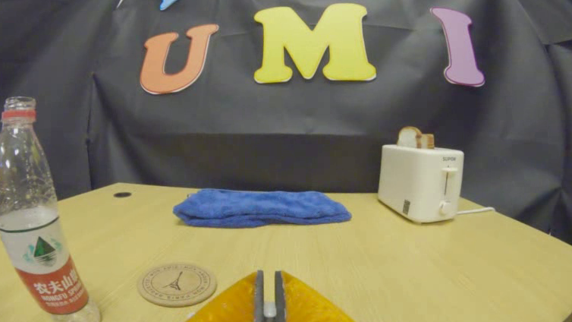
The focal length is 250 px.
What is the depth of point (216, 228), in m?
0.448
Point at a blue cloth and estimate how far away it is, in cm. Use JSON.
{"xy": [213, 206], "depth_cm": 49.1}
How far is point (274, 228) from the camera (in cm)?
45.7
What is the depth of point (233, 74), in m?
0.760
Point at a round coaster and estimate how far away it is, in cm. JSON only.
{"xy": [176, 285], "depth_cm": 24.2}
